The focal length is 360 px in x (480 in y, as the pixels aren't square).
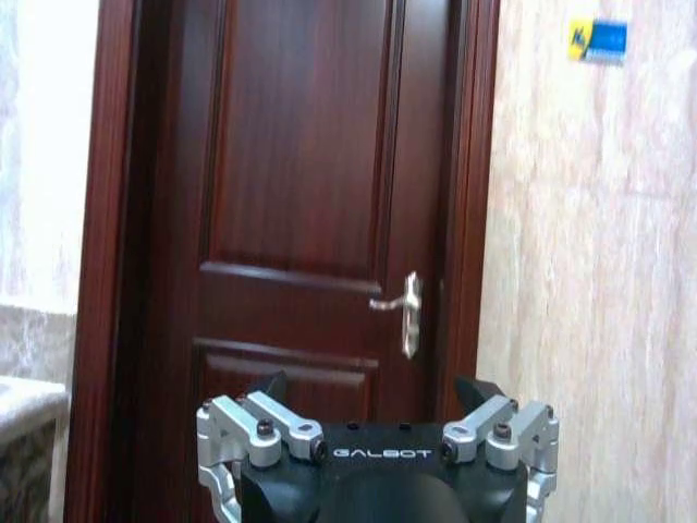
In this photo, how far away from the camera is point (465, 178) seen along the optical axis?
728 mm

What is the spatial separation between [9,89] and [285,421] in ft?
3.179

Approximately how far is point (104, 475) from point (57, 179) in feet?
1.531

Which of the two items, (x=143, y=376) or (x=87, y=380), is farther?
(x=143, y=376)

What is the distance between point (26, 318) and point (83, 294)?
0.120 m

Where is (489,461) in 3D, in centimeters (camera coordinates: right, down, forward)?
(4.8, 5.2, 12.7)

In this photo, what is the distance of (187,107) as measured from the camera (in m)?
0.823

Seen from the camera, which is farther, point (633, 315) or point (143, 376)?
point (143, 376)

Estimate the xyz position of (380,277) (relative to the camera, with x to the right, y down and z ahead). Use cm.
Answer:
(5.9, 1.7, 82.8)

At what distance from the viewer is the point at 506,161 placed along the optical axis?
0.741 metres

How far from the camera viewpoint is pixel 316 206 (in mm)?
829

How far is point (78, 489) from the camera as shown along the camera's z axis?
696 millimetres

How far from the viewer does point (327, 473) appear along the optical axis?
0.123m

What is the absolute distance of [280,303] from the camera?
82.5cm

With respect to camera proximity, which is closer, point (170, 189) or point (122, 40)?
point (122, 40)

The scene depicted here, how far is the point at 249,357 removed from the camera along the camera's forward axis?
2.698 ft

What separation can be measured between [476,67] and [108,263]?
80.6 centimetres

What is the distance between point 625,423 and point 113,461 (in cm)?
107.1

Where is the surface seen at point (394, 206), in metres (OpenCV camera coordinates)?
(0.093, -0.107, 0.830)

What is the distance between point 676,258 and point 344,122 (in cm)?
74.5

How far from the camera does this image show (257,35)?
831mm
